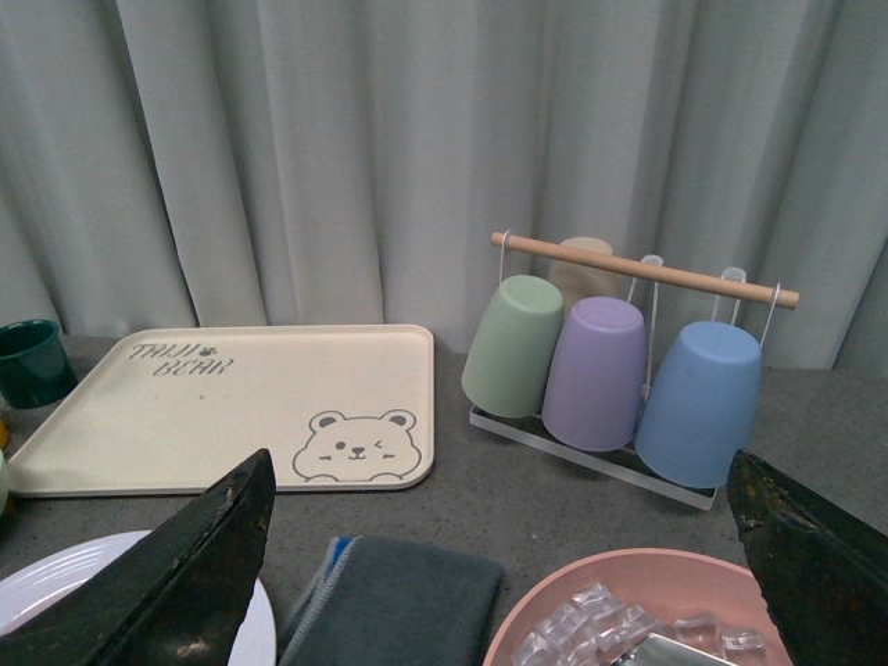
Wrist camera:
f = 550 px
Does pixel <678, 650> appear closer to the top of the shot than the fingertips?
No

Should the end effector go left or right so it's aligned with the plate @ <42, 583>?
Left

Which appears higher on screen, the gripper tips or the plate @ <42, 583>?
The gripper tips

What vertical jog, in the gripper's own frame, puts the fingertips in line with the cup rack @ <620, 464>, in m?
0.262m down

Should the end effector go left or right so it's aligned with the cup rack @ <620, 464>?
Right

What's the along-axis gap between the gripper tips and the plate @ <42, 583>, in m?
About 0.162m

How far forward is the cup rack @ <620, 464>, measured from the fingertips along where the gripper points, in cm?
About 28.4cm

